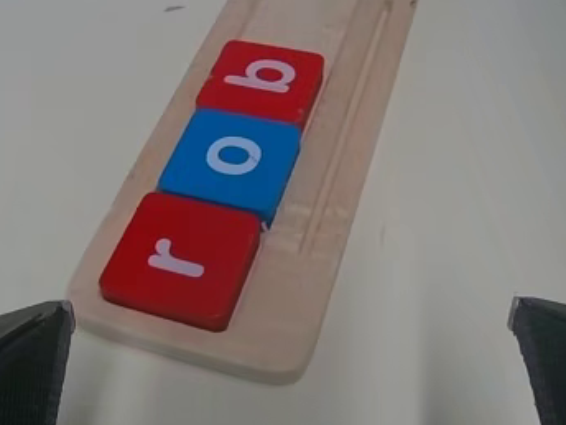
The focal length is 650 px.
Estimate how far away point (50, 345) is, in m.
0.097
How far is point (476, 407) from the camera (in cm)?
12.4
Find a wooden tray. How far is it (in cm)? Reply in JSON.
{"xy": [338, 0], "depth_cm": 19.5}
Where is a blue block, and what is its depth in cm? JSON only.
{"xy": [232, 160], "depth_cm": 14.9}
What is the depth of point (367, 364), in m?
0.130
